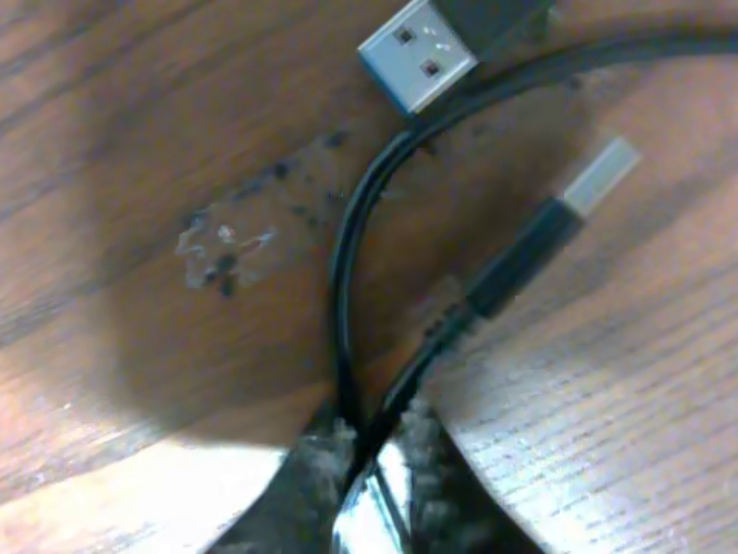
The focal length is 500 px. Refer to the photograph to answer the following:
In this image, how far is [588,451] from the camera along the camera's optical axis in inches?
4.17

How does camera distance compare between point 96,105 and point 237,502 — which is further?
point 237,502

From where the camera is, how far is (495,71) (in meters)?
0.084

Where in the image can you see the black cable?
[346,293]

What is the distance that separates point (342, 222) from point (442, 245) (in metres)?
0.019

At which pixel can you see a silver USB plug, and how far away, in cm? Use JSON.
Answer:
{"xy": [417, 56], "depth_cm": 8.2}

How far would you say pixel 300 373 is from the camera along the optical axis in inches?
3.84

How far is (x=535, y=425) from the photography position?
104mm

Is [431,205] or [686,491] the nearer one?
[431,205]

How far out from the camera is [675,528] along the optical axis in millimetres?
113

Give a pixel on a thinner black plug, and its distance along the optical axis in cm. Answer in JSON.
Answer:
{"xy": [571, 196], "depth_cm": 9.1}

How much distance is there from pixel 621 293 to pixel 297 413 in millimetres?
68

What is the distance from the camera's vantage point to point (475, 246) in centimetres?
9.3

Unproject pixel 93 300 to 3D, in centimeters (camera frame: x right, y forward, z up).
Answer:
(-5.1, 9.1, -0.4)

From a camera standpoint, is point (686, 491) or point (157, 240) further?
point (686, 491)

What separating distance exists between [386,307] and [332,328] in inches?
0.43

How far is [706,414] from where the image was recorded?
106 millimetres

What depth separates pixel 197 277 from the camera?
9.1 centimetres

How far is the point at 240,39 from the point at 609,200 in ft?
0.233

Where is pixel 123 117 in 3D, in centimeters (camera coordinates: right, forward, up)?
(-4.1, 8.3, 2.7)
